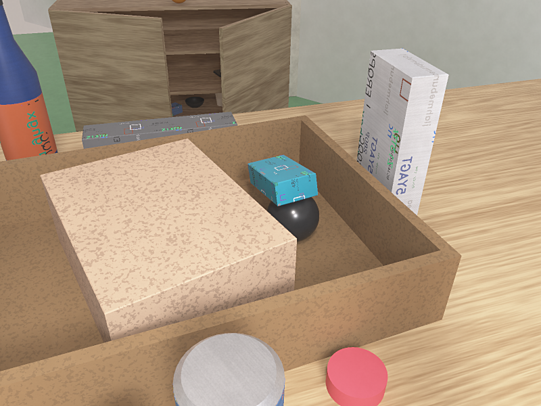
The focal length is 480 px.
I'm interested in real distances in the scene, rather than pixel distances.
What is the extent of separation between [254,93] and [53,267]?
1.333m

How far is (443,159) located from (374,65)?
24.6 centimetres

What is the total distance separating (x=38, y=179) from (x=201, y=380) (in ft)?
1.277

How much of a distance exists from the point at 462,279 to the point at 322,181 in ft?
0.641

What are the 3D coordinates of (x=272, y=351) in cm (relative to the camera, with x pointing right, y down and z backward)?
(0.1, 7.4, -23.9)

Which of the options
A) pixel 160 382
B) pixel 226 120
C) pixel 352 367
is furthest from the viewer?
pixel 226 120

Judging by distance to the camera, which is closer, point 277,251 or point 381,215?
point 277,251

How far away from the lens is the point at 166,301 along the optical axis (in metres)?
0.346

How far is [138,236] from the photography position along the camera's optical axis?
1.283 feet

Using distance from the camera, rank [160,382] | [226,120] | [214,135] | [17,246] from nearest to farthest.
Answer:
1. [160,382]
2. [17,246]
3. [214,135]
4. [226,120]

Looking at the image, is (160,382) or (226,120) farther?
(226,120)

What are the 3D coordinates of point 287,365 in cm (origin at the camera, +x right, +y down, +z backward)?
(1.3, 12.9, -38.1)

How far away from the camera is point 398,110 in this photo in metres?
0.465

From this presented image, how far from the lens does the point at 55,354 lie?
392 millimetres

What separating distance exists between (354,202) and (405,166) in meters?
0.068

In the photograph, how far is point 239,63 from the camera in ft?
5.197

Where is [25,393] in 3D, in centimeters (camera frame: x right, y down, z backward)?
(-15.1, 11.7, -29.5)

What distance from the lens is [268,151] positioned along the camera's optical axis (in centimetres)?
61.5

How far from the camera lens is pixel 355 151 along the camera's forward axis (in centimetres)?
70.0

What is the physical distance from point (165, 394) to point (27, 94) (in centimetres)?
38.3

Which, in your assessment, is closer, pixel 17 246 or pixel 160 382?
pixel 160 382

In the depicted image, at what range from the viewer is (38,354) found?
391 mm

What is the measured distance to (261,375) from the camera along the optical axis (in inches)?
8.83
